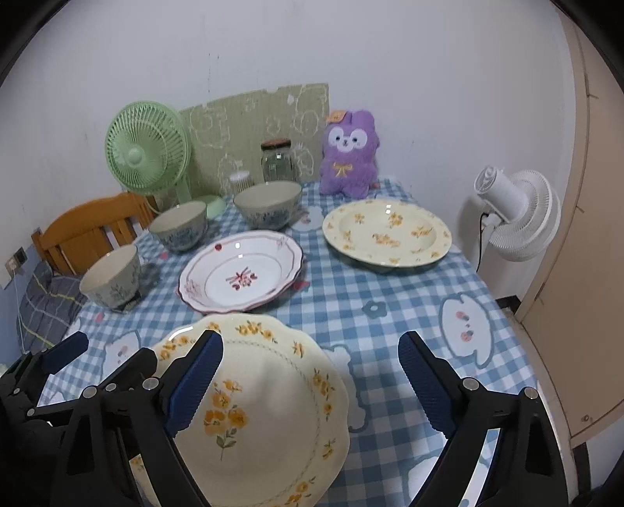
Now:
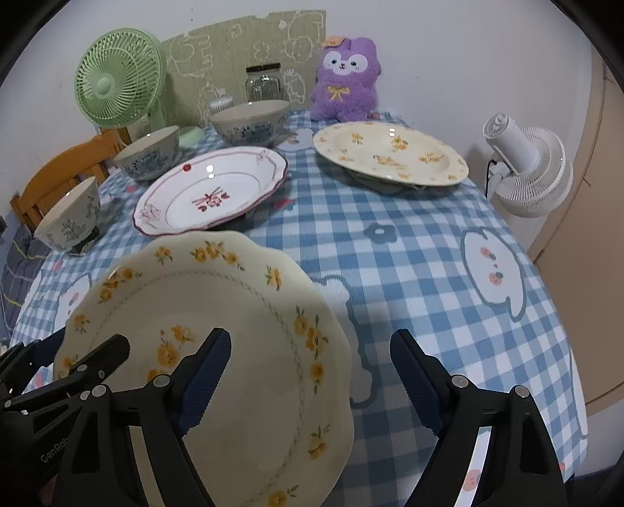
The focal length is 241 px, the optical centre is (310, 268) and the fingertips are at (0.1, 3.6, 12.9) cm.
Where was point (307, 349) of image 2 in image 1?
[321, 395]
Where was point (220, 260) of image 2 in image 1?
[259, 335]
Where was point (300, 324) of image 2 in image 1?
[317, 379]
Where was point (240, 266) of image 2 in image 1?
[274, 340]
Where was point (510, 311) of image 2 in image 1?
[476, 360]
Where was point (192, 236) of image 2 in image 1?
[236, 316]
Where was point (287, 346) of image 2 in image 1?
[308, 393]
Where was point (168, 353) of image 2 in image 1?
[221, 399]
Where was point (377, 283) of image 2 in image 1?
[370, 348]
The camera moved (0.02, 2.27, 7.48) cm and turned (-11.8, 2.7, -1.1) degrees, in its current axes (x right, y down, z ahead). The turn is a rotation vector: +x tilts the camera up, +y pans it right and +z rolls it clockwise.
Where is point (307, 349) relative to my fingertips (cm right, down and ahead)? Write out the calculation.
In image 1: (321, 395)
Lens distortion: too large to triangulate
Depth ≈ 11.9 cm
Right of the camera ≈ -0.1 cm
Down from the camera ≈ 4.2 cm
From the fingertips = (right, down, depth) - fingertips = (-0.1, 4.2, 11.9) - (0.1, 3.6, 12.9) = (-0.2, 0.6, -1.0) cm
If I closed now, would that point be between the fingertips? yes
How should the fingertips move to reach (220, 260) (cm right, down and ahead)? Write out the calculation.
In image 1: (259, 335)
Lens distortion: small
Corrected for the turn = (259, 335) rotated by (11.8, -2.7, 1.1) degrees = (248, 283)
Parallax in x = 248 - 220 = 28 px
Pixels from centre = 248 - 310 = -62 px
Depth = (focal length × move right - pixels from centre × move ahead) / parallax = (241 × 0.02 - (-62) × 7.48) / 28 = (4.82 - (-463.76)) / 28 = 468.58 / 28 = 16.7 cm
Right of the camera ≈ -6.6 cm
Down from the camera ≈ -0.6 cm
From the fingertips = (right, down, depth) - fingertips = (-6.6, -0.6, 16.7) - (0.1, 3.6, 12.9) = (-6.7, -4.2, 3.8) cm
If I closed now, would that point be between the fingertips? no
